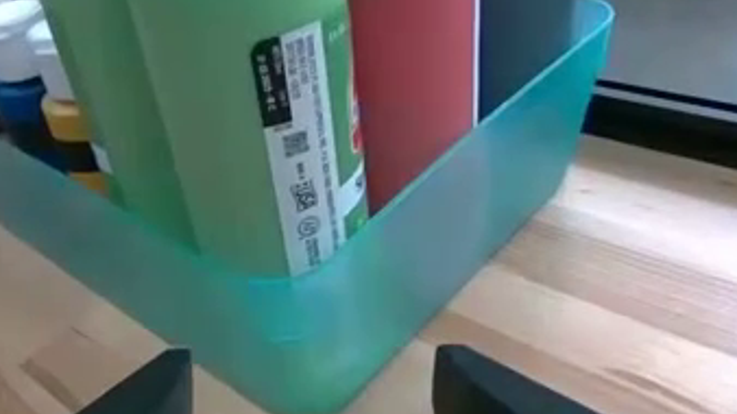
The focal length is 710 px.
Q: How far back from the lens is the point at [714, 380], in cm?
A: 22.0
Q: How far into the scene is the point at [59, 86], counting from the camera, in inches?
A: 8.7
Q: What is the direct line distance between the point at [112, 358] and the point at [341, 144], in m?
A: 0.128
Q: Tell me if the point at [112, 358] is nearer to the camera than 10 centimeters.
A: no
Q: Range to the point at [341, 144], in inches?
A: 6.7
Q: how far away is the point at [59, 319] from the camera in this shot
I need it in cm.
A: 25.5
